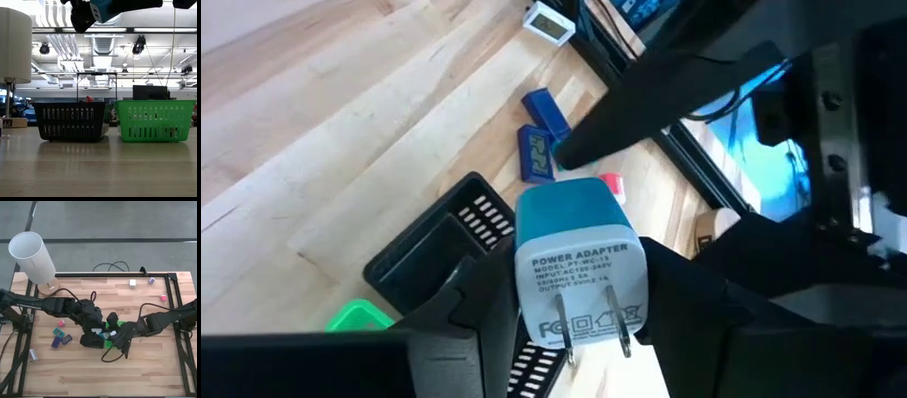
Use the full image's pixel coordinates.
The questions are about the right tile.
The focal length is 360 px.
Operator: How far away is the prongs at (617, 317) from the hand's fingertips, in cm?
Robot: 2.5 centimeters, roughly.
